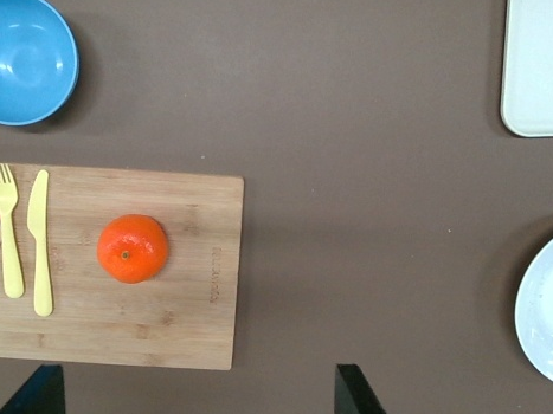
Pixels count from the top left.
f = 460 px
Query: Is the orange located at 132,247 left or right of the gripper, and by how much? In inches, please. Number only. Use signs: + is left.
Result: 3.6
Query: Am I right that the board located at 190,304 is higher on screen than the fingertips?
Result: yep
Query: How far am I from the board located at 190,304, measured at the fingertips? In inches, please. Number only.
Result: 15.5
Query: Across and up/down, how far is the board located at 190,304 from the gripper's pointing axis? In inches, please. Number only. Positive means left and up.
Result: 1.5, -3.8
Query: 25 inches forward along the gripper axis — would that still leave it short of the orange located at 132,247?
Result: nope
